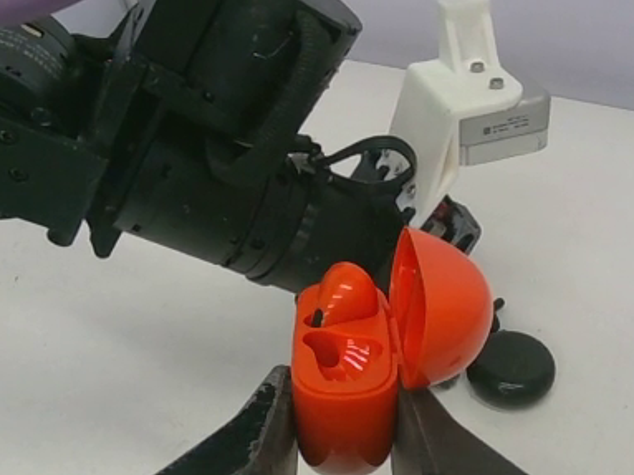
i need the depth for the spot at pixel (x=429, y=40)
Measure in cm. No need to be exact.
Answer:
70
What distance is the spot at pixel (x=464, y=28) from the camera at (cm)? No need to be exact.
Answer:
27
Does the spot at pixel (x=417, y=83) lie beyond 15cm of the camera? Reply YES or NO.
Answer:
YES
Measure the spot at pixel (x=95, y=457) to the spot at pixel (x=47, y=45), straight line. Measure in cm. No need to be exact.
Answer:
23
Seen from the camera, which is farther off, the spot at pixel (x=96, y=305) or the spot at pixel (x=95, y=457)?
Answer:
spot at pixel (x=96, y=305)
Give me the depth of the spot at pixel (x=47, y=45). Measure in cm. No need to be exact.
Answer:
23
